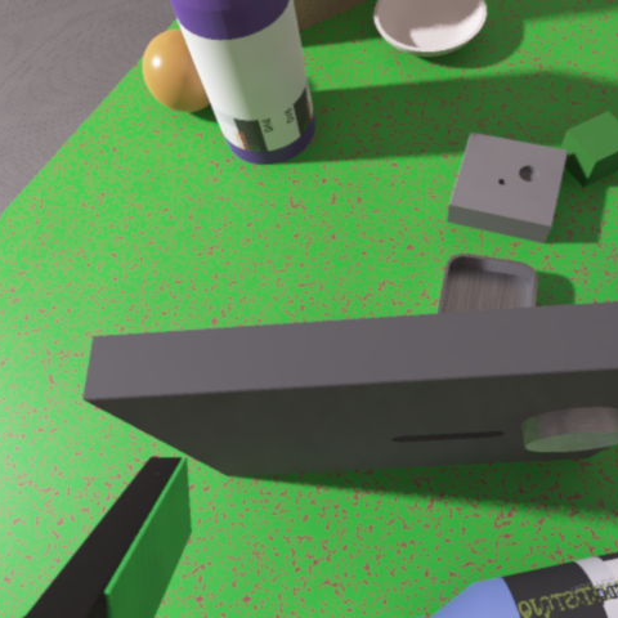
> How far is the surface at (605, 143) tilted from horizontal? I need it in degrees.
Approximately 0°.
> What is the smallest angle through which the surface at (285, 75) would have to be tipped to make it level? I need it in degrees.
Approximately 90°.
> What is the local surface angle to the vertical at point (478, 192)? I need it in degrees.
Approximately 90°.
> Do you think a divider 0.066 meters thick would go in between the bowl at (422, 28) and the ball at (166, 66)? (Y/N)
Y.
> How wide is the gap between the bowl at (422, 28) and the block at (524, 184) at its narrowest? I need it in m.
Approximately 0.081 meters.
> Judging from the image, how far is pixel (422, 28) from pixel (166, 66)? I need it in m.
Approximately 0.204 meters.
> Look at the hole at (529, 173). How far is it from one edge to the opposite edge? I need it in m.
Approximately 0.013 meters.
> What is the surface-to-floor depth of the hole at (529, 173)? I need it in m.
Approximately 0.005 meters.
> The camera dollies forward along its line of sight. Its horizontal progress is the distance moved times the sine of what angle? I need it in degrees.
Approximately 26°.
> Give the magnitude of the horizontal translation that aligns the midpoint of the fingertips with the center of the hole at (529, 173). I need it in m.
Approximately 0.234 meters.
